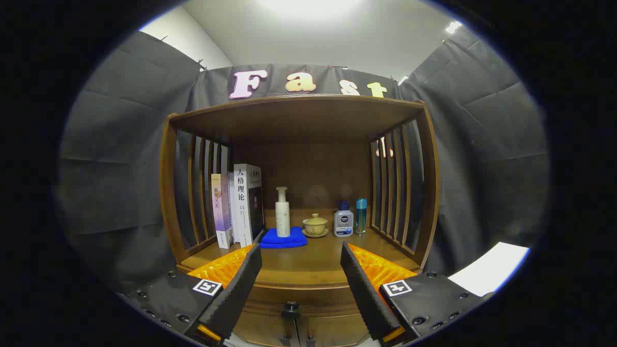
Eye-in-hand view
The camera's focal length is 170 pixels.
Q1. What's the range from the camera to the soft matt blue cloth at x=283, y=239 in mm?
A1. 429 millimetres

Q2. Find the distance between point x=349, y=169 and the camera. (in mm)
A2. 602 millimetres

Q3. Between the glossy plastic pump bottle at x=282, y=214 and point x=289, y=301, which is nearer the lens?
A3. Point x=289, y=301

Q4. What's the distance from my viewpoint to point x=281, y=186 in mm?
A4. 595 millimetres

Q5. the depth at point x=223, y=170 in mm?
A5. 574 millimetres

